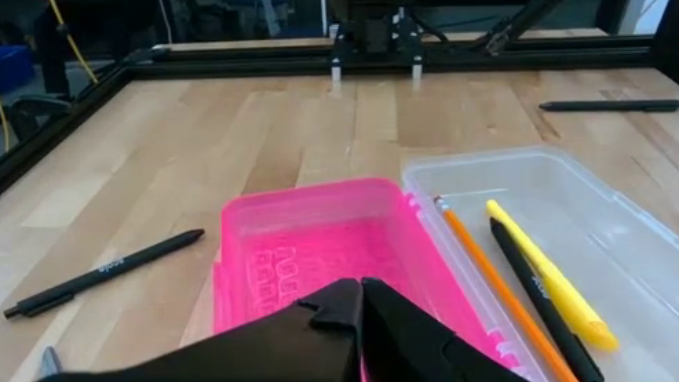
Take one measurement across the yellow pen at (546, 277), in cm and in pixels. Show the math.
Actual size ≈ 12.6 cm
Edges: (486, 207), (610, 351)
Apparent size = sqrt((610 - 486)^2 + (351 - 207)^2) = 190 px
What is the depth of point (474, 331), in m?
0.24
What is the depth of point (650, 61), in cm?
55.2
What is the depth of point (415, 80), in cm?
57.8
